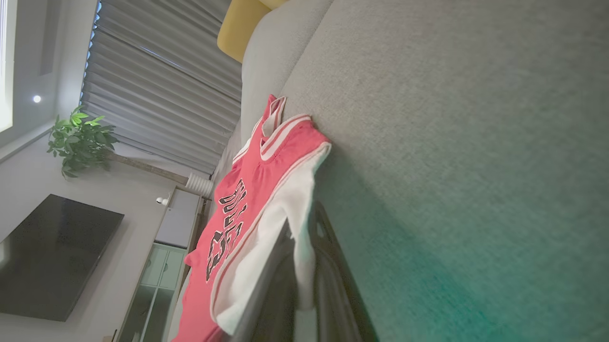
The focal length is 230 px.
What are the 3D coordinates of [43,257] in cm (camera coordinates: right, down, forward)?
(-219.8, 56.8, 186.0)

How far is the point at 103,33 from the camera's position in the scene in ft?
9.01

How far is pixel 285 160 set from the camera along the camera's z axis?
0.22 m

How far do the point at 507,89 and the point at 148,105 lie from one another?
415.1 cm

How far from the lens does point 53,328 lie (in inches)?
64.40

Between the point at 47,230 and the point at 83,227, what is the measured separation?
26.3cm

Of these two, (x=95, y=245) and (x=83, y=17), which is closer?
(x=95, y=245)

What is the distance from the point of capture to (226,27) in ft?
7.62

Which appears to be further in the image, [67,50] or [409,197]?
[67,50]

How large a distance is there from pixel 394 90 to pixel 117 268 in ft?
9.47

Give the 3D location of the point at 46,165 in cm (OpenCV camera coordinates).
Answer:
(-296.6, -29.1, 256.6)

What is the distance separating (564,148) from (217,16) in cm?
376.4

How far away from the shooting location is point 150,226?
8.947 feet

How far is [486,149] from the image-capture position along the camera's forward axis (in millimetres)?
105

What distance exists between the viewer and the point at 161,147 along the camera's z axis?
146.36 inches

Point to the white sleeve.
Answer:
[295,200]

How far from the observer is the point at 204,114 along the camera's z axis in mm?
3558

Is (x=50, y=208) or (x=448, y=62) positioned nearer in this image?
(x=448, y=62)
